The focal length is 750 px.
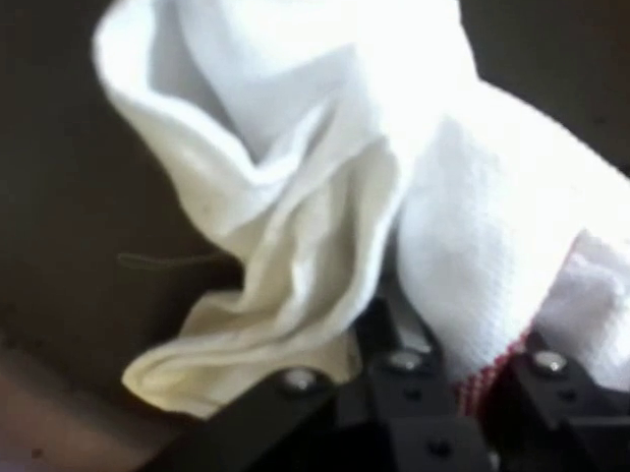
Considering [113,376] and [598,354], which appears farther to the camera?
[113,376]

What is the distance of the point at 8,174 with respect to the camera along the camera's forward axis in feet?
0.583

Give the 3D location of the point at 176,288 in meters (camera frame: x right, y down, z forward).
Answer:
(-0.036, 0.013, 0.191)

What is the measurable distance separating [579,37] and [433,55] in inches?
1.11

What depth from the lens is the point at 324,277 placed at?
0.153 metres

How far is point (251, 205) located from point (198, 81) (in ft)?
0.088

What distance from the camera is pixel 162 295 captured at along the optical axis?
0.193m

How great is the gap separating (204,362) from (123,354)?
0.141 ft

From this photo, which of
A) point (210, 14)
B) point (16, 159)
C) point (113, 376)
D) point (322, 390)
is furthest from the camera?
point (113, 376)

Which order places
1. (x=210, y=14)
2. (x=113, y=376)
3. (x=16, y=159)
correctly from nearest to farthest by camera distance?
(x=210, y=14)
(x=16, y=159)
(x=113, y=376)

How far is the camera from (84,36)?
0.515 ft

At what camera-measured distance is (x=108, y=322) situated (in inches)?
7.83

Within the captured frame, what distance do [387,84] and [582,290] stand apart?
0.056m

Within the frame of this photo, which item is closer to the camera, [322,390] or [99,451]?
[322,390]

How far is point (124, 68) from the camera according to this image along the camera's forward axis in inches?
5.59

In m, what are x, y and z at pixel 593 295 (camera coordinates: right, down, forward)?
(0.054, 0.012, 0.148)

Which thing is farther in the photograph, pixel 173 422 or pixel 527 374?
pixel 173 422

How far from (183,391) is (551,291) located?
0.088m

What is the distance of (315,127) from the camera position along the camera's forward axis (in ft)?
0.475

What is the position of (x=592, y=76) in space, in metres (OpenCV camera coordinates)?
(0.054, -0.031, 0.148)

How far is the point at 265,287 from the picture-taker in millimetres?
159

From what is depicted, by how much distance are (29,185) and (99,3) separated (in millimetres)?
51

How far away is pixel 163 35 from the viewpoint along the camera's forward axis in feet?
0.468
